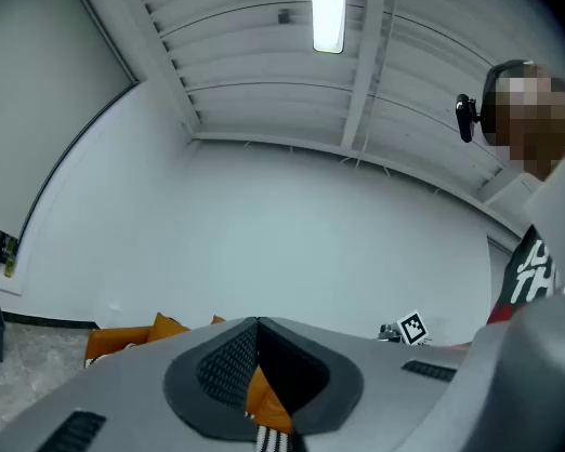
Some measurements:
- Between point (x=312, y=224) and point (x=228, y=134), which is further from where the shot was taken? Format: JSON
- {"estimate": "point (x=228, y=134)"}
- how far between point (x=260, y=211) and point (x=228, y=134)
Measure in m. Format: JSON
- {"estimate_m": 1.08}
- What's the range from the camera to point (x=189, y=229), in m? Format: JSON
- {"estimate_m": 1.45}
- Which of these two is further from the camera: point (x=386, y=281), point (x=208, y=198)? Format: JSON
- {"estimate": "point (x=208, y=198)"}
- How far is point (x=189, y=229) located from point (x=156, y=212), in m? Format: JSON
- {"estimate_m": 0.55}
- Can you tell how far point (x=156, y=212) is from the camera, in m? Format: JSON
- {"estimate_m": 1.53}
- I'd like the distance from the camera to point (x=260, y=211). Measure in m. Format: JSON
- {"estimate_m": 1.54}
